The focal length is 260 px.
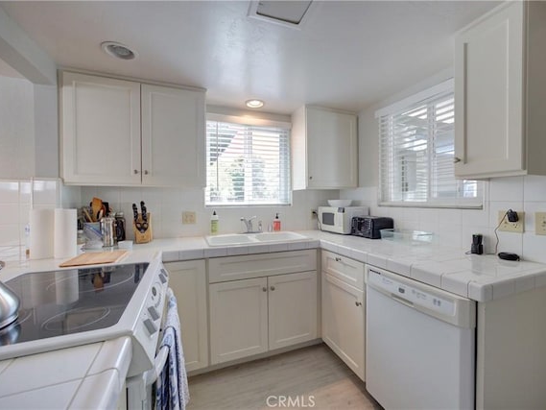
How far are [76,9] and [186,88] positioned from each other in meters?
0.83

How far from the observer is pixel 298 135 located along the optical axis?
246 cm

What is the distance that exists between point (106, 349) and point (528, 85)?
1.80m

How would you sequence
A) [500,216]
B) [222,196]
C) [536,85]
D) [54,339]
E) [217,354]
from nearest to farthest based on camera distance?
[54,339]
[536,85]
[500,216]
[217,354]
[222,196]

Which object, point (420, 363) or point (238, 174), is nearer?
point (420, 363)

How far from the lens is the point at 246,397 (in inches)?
64.1

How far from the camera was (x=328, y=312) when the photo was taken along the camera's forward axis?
6.42ft

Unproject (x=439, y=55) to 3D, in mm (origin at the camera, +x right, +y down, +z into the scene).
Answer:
(1007, -905, 1491)

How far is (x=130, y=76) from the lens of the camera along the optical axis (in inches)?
72.2

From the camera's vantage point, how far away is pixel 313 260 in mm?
2019

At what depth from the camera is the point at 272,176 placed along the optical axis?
2.61m

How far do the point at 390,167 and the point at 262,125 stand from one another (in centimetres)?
126

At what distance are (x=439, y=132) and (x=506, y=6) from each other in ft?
2.54

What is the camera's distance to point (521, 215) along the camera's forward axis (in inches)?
50.8

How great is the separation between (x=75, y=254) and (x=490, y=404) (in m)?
2.14

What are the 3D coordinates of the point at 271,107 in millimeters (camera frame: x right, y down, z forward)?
(-10, -917, 2395)

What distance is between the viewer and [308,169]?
92.4 inches

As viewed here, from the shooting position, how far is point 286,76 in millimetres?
1788

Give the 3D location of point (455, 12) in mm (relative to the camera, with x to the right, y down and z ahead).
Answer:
(854, -901, 1148)

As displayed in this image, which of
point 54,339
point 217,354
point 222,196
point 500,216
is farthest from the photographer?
point 222,196

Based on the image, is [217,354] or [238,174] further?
[238,174]

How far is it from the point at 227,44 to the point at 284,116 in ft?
4.07

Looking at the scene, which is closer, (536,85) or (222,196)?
(536,85)
